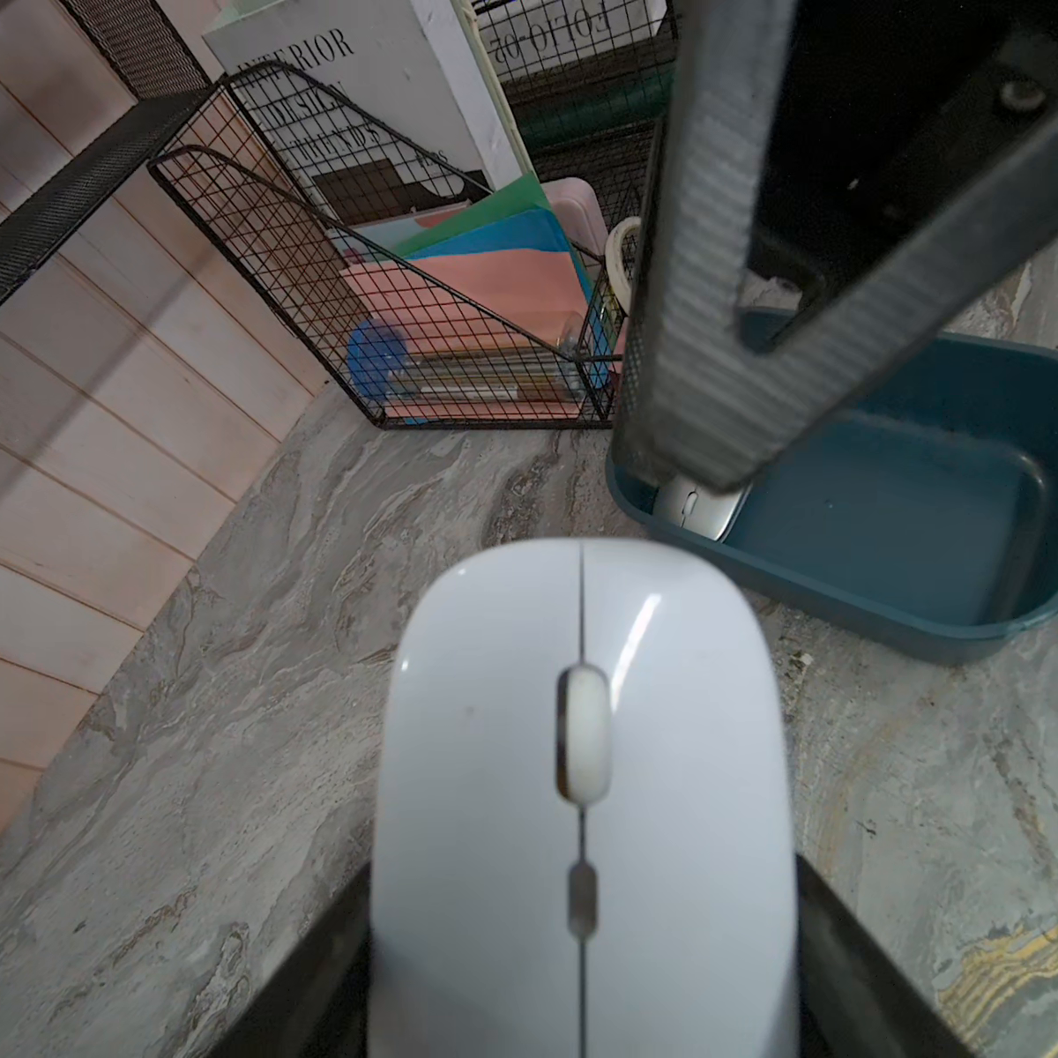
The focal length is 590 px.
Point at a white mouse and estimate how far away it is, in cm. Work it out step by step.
Pixel: (582, 707)
Opposite edges: (378, 798), (788, 798)
Apparent size = 788 − 378 = 410 px
Actual size ≈ 5.1 cm
Depth = focal length × actual size / apparent size = 590 × 5.1 / 410 = 7.3 cm
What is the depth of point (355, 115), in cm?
41.1
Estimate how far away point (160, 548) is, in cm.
57.3
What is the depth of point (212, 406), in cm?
58.8
